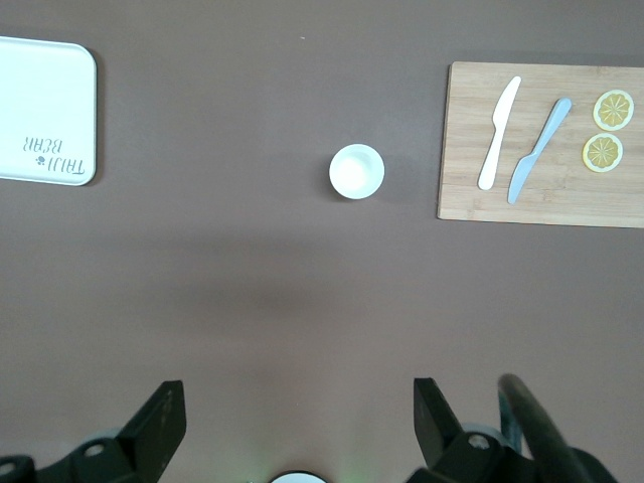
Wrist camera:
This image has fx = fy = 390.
Taking depth into account, what's the distance between pixel (399, 180) and pixel (13, 230)? (Unit: centimetres) Round it. Tell me briefly.
Between pixel (399, 180) and pixel (13, 230), the distance is 66 centimeters.
I'd like the distance from the camera to pixel (500, 401). (Unit: centimetres) Round it. Tell me briefly.
The distance from the camera to pixel (500, 401) is 15 centimeters.
Measure the straight-line distance from pixel (500, 401) to pixel (351, 285). (Unit: centimetres) Round it. Answer in a sentence.
Taking depth into account, pixel (500, 401) and pixel (351, 285) are 50 centimeters apart.
dist pixel (81, 278) to pixel (623, 31)? (Unit: centimetres) Round it. Tell me briefly.
The straight-line distance between pixel (81, 278) and pixel (623, 31) is 95 centimeters.
Distance of pixel (623, 31) from camera < 90 centimeters? Write 1 for yes and 0 for no.
1
What's the depth to pixel (595, 140)? (Unit: centimetres) Round it. Tell me briefly.
Pixel (595, 140) sits 59 centimeters from the camera.
